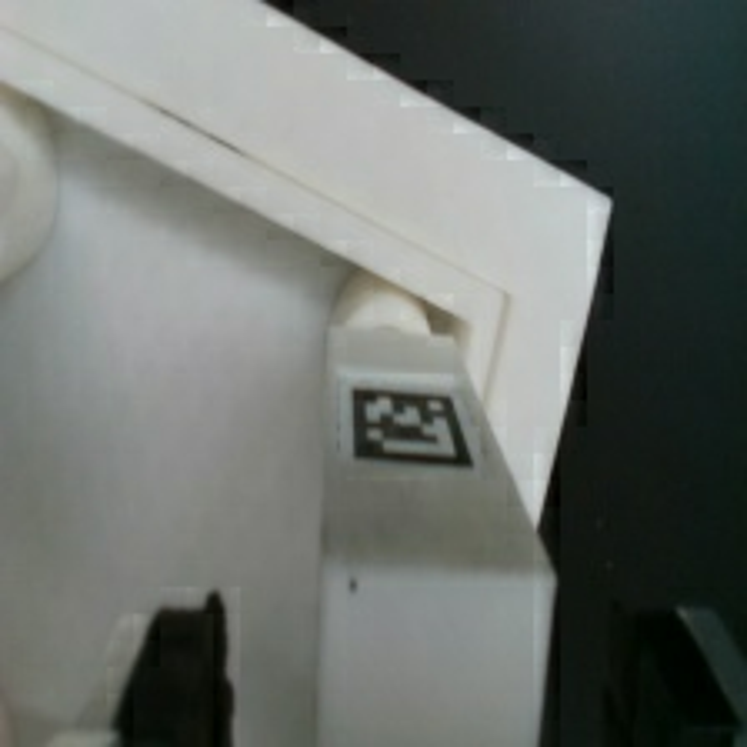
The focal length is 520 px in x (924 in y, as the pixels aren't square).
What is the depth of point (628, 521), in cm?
18.3
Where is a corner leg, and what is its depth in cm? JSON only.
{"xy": [435, 551], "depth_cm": 6.8}
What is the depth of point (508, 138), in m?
0.16
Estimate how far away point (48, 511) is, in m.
0.17
